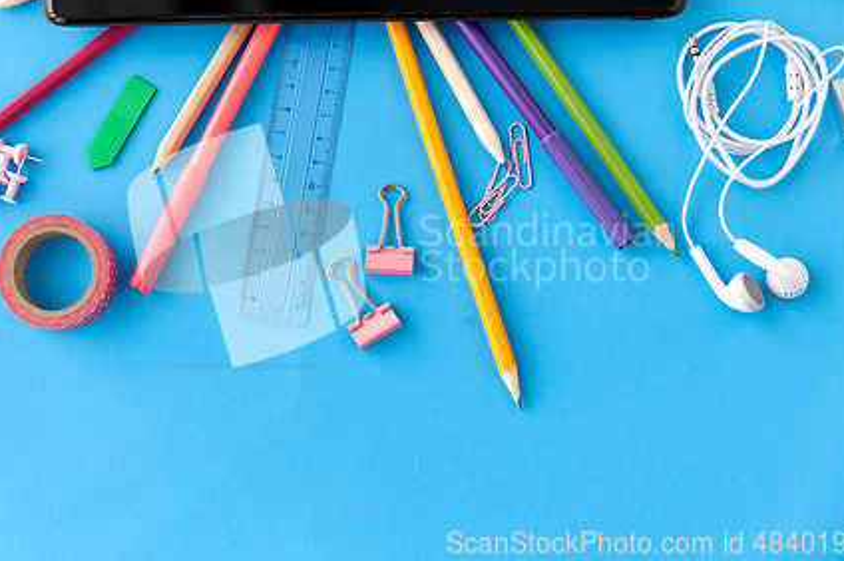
To fit around the blue plastic ruler, the fingers should spread 2.5 cm.
The real width of the colored pencil at pixel column 454, row 209 is roughly 0.6 cm.
Measured from the camera, the blue plastic ruler is 26.7 cm away.
